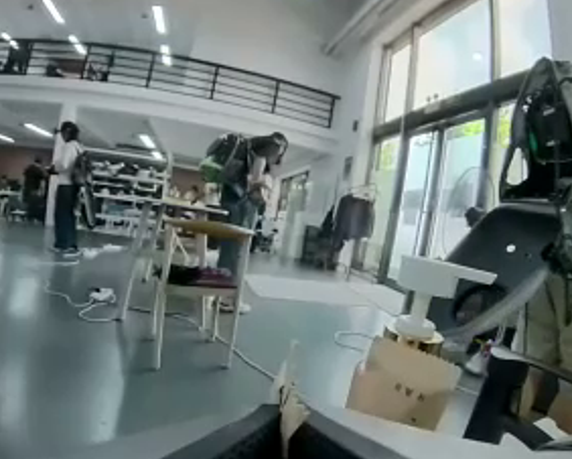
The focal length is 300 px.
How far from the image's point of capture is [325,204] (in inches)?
234.49

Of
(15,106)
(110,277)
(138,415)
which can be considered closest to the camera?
(138,415)

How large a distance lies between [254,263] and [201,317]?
287.0 cm

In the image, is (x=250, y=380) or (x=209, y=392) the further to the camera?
(x=250, y=380)

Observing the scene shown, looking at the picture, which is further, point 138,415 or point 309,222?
point 309,222

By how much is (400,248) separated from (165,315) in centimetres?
347.7

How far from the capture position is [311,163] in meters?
6.71

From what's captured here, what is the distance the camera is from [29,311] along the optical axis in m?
1.48

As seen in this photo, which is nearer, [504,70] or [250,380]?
[250,380]

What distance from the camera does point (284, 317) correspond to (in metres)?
2.38

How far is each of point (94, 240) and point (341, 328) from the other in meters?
3.82

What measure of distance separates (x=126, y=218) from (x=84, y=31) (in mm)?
4207

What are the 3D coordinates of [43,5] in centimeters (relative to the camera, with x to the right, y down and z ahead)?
(-516.3, -491.2, 476.7)

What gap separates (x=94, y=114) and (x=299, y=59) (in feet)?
13.36

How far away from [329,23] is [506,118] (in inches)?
182.47

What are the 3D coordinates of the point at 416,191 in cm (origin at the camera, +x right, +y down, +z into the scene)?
(185.9, -54.7, 417.4)

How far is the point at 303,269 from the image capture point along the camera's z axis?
4.93 meters

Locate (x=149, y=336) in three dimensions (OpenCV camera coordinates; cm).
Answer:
(-77.1, 59.4, 157.9)

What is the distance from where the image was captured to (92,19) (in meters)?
5.05

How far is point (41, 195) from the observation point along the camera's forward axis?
4.62 metres

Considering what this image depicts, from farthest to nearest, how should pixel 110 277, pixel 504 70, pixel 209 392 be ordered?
pixel 504 70 → pixel 110 277 → pixel 209 392

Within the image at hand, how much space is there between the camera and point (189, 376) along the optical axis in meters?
1.26

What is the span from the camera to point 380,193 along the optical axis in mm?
4981
